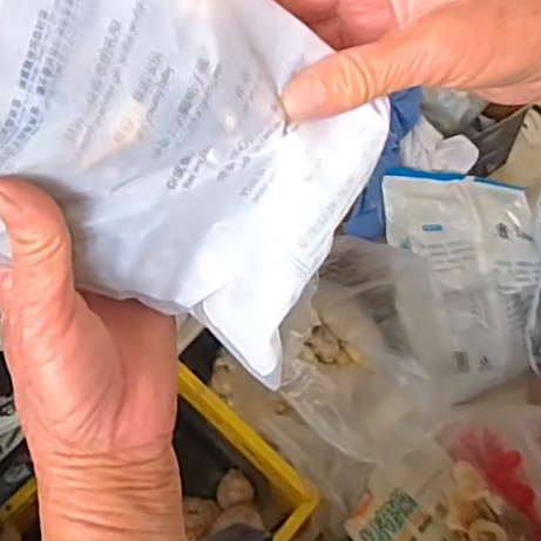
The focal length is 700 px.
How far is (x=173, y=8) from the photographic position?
0.232 metres

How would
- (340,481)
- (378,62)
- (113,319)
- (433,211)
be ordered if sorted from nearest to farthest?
(378,62) → (113,319) → (340,481) → (433,211)

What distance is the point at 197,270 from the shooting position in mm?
294

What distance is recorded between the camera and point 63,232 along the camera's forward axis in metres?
0.252

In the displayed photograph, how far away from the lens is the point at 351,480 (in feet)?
2.405

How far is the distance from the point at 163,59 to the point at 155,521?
0.577ft

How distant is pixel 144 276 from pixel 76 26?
10.3cm

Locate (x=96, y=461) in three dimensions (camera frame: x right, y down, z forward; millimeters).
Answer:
(-66, 71, 271)

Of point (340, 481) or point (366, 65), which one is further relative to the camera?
point (340, 481)

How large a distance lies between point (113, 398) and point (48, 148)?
101mm

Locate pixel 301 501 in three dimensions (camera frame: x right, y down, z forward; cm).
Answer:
(2.8, 22.4, 72.9)

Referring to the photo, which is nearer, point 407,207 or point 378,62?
point 378,62

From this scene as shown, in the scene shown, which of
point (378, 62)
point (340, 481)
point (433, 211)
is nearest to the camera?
point (378, 62)

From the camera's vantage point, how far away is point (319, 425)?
0.589m

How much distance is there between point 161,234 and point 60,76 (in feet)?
0.236

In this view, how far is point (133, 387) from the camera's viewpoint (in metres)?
0.283

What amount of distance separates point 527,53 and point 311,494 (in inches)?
21.91

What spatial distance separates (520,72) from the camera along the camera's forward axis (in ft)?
0.839

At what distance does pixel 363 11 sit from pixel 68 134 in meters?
0.138

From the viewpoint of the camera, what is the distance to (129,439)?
0.280 meters

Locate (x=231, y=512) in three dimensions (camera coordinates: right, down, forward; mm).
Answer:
(-41, 235, 728)

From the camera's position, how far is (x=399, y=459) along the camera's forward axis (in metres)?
0.757
